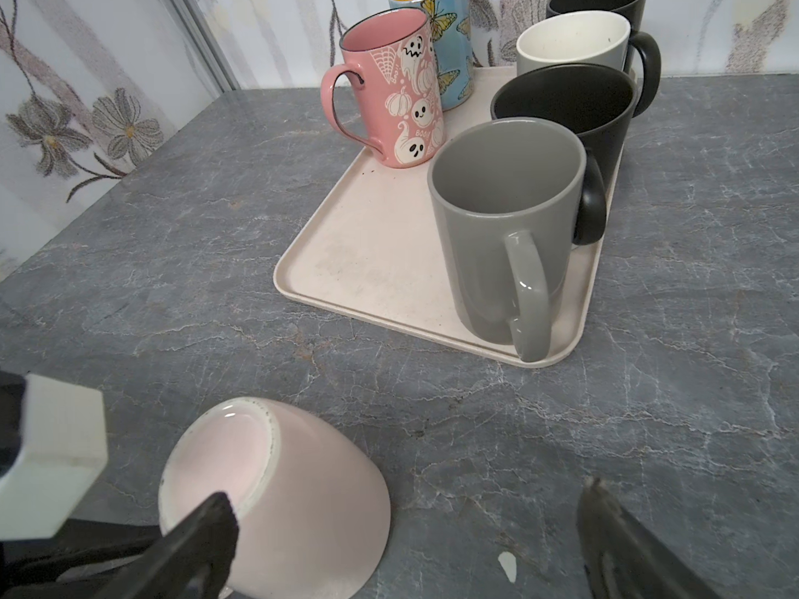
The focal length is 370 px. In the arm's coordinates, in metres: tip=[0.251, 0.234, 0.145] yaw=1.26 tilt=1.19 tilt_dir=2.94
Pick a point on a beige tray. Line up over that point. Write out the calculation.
Beige tray: pixel (363, 265)
Going straight down, the gripper lands at: (469, 577)
Offset right in the image ≈ -0.068 m
Offset up in the image ≈ 0.223 m
Image right, in the arm's axes = (cos(yaw), sin(yaw)) = (cos(1.26), sin(1.26)) = (0.306, 0.952)
Image up, in the arm's axes = (-sin(yaw), cos(yaw)) = (-0.952, 0.306)
Move = offset right × image right + offset up × image up = -0.068 × (0.306, 0.952) + 0.223 × (-0.952, 0.306) = (-0.233, 0.004) m
Target = tip + move = (0.251, 0.234) + (-0.233, 0.004) = (0.018, 0.238) m
Distance to move = √((-0.233)² + 0.004²) = 0.233 m
Lined up already (within 0.02 m)? 0.233 ≥ 0.02, so no
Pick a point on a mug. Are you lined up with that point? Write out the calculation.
Mug: pixel (388, 66)
Going straight down, the gripper lands at: (469, 577)
Offset right in the image ≈ -0.016 m
Offset up in the image ≈ 0.343 m
Image right, in the arm's axes = (cos(yaw), sin(yaw)) = (cos(1.26), sin(1.26)) = (0.306, 0.952)
Image up, in the arm's axes = (-sin(yaw), cos(yaw)) = (-0.952, 0.306)
Move = offset right × image right + offset up × image up = -0.016 × (0.306, 0.952) + 0.343 × (-0.952, 0.306) = (-0.331, 0.090) m
Target = tip + move = (0.251, 0.234) + (-0.331, 0.090) = (-0.080, 0.324) m
Distance to move = √((-0.331)² + 0.090²) = 0.343 m
Lined up (within 0.02 m)? 0.343 ≥ 0.02, so no
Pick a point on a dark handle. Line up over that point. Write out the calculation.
Dark handle: pixel (651, 85)
Going straight down, the gripper lands at: (469, 577)
Offset right in the image ≈ 0.199 m
Offset up in the image ≈ 0.310 m
Image right, in the arm's axes = (cos(yaw), sin(yaw)) = (cos(1.26), sin(1.26)) = (0.306, 0.952)
Image up, in the arm's axes = (-sin(yaw), cos(yaw)) = (-0.952, 0.306)
Move = offset right × image right + offset up × image up = 0.199 × (0.306, 0.952) + 0.310 × (-0.952, 0.306) = (-0.234, 0.284) m
Target = tip + move = (0.251, 0.234) + (-0.234, 0.284) = (0.017, 0.518) m
Distance to move = √((-0.234)² + 0.284²) = 0.368 m
Lined up already (within 0.02 m)? 0.368 ≥ 0.02, so no
